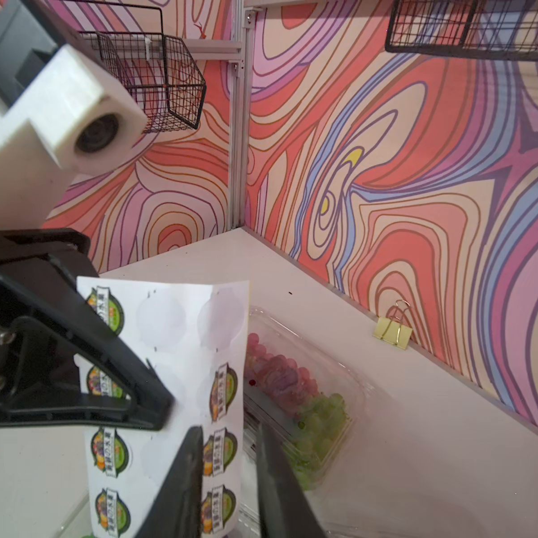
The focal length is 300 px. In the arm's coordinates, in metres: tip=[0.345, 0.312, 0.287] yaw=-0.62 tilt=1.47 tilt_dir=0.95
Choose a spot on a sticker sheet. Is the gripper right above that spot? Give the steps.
Sticker sheet: at (180, 323)
Going straight down, the gripper lands at: (224, 531)
Error right in the image ≈ -0.022 m
Error up in the image ≈ 0.035 m
Image right, in the arm's axes = (cos(yaw), sin(yaw)) = (cos(-0.62), sin(-0.62)) = (0.814, -0.581)
Image up, in the arm's axes = (-sin(yaw), cos(yaw)) = (0.581, 0.814)
Move = error right × image right + error up × image up = -0.022 × (0.814, -0.581) + 0.035 × (0.581, 0.814) = (0.002, 0.041) m
Target = tip + move = (0.345, 0.312) + (0.002, 0.041) = (0.347, 0.353) m
Length of the move = √(0.002² + 0.041²) = 0.041 m
Lined up (within 0.02 m)? 0.041 ≥ 0.02, so no
